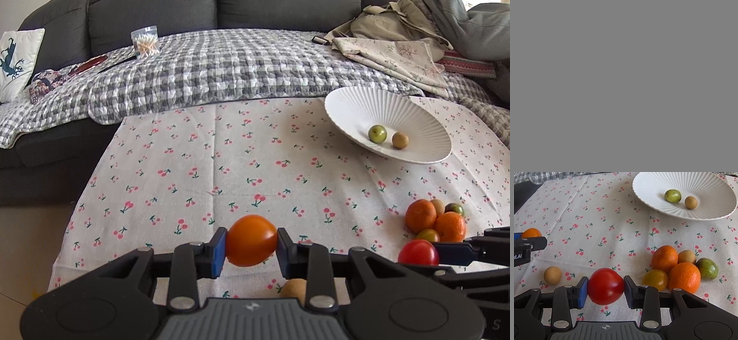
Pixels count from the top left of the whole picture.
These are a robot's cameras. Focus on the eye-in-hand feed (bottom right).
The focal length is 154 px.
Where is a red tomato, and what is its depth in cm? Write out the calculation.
Pixel: (606, 286)
Edges: (592, 274), (617, 300)
Size in pixels = √((617 - 592)² + (300 - 274)²) = 36 px
Physical size ≈ 3.1 cm
Depth = focal length × physical size / size in pixels = 154 × 3.1 / 36 = 13.3 cm
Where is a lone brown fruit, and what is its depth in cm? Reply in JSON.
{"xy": [553, 275], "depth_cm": 20.7}
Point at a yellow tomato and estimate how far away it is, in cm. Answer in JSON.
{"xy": [655, 279], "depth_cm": 16.8}
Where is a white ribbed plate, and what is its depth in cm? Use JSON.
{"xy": [667, 175], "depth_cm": 30.9}
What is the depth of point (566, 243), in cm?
26.9
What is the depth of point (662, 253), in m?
0.18
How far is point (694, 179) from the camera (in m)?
0.29
